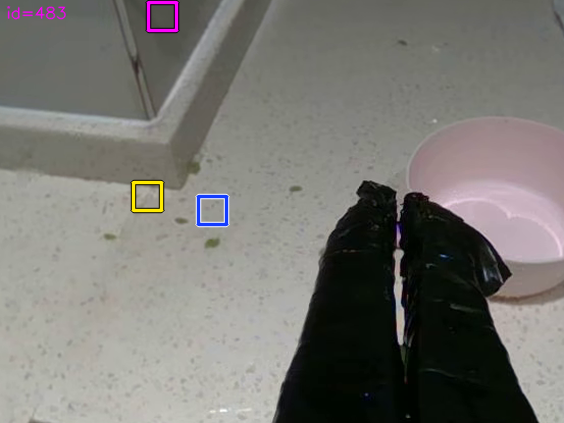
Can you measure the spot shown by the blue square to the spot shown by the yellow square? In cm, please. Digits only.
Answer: 4.7
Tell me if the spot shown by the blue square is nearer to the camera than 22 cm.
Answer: no
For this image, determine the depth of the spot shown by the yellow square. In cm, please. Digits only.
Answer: 45.6
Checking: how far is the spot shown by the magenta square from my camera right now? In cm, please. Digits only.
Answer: 44.1
